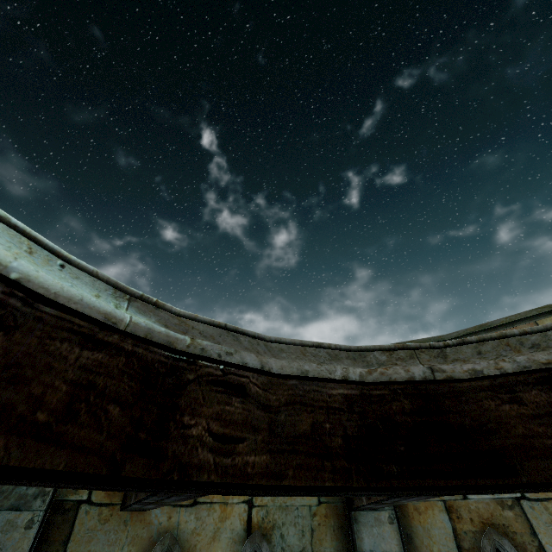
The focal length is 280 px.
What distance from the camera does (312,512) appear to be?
10.5 feet

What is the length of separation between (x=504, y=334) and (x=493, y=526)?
2.92m

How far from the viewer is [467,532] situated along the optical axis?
2.93m

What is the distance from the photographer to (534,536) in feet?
9.05

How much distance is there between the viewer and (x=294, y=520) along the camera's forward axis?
314 cm

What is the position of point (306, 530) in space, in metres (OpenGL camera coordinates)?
(0.34, -2.86, -3.10)

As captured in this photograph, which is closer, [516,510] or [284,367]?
[284,367]

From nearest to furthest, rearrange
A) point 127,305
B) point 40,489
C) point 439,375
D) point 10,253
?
point 10,253, point 127,305, point 439,375, point 40,489

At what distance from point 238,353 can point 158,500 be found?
3.65ft

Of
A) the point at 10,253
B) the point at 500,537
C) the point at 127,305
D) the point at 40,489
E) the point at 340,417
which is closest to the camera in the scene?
the point at 10,253

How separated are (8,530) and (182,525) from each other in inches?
58.0

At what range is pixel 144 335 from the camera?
1.02 m

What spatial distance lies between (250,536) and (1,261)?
3636 mm

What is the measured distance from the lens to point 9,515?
7.41 feet

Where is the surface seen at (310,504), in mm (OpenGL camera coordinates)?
(412, -2700, -3254)

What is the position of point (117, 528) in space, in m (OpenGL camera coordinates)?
(-1.54, -2.46, -2.69)

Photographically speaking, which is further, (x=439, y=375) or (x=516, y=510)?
(x=516, y=510)

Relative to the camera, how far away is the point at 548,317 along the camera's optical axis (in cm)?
363

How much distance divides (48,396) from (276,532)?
11.3ft

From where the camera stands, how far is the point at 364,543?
9.64 feet

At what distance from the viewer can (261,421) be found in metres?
1.14

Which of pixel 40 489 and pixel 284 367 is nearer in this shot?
pixel 284 367

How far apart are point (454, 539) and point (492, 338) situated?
2.94 meters
